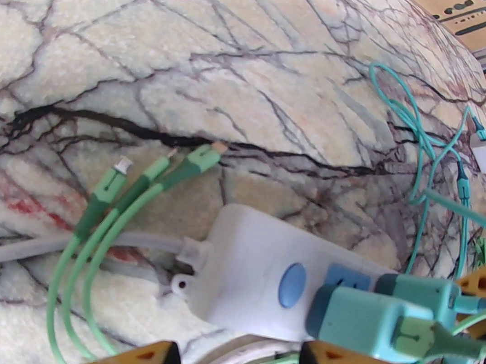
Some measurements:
How far do I shift left or right to line up with the white power strip at [249, 262]?
Right 9 mm
How far do I shift left or right to line up with the blue oval button at [292, 285]?
(1) left 27 mm
(2) right 27 mm
(2) right 27 mm
How far is it, along the gripper's heading, from the fingertips to the white power strip at [249, 262]?
(1) 30 mm
(2) 59 mm
(1) 30 mm
